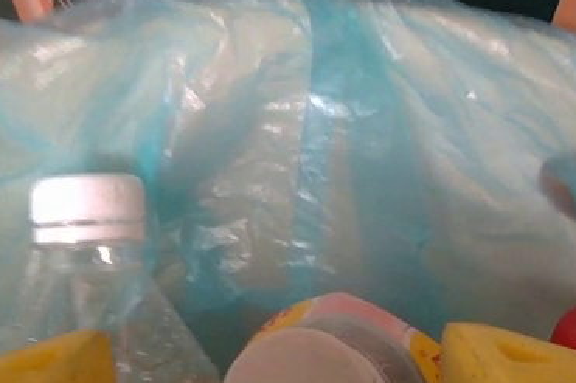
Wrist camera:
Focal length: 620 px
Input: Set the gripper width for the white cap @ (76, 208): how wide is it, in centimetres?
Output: 1.8
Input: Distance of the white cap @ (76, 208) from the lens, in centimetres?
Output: 16.8
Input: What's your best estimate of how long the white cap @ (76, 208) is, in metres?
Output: 0.031
